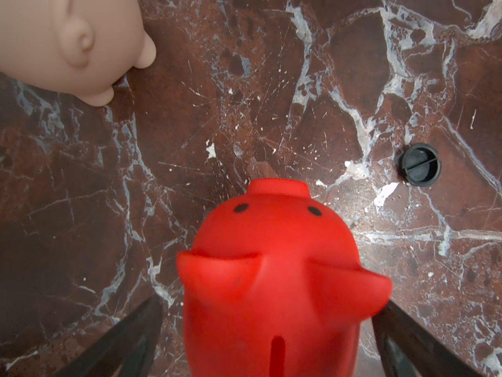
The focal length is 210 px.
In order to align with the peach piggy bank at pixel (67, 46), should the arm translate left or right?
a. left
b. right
a. left
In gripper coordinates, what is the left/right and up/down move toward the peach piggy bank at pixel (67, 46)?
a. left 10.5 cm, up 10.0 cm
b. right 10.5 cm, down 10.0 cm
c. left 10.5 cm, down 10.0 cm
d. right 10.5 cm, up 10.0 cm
a. left 10.5 cm, up 10.0 cm
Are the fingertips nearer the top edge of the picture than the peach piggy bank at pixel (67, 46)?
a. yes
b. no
b. no
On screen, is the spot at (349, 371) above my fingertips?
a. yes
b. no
b. no
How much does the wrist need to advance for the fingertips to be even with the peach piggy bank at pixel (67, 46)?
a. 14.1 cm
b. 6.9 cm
b. 6.9 cm
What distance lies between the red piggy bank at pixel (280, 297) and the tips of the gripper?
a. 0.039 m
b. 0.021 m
b. 0.021 m
